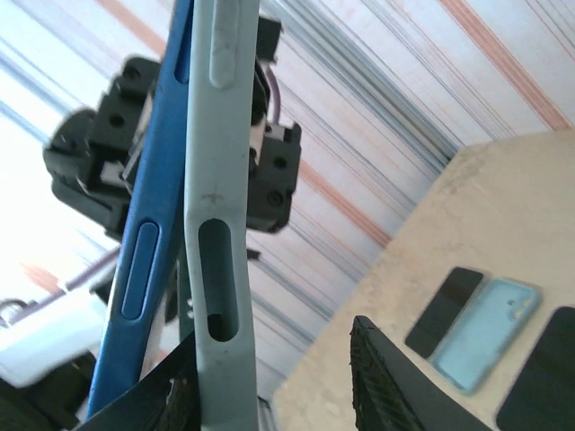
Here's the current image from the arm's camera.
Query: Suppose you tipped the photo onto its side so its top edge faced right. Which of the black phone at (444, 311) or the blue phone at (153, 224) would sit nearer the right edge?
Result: The blue phone.
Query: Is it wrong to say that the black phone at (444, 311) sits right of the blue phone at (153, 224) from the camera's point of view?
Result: No.
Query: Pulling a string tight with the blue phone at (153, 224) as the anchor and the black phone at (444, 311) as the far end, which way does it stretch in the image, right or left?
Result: Right.
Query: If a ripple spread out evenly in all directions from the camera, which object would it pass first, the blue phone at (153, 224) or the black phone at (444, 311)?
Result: The blue phone.
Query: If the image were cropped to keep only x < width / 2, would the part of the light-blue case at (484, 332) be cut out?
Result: Yes.
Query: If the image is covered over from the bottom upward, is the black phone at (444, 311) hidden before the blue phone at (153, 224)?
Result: Yes.
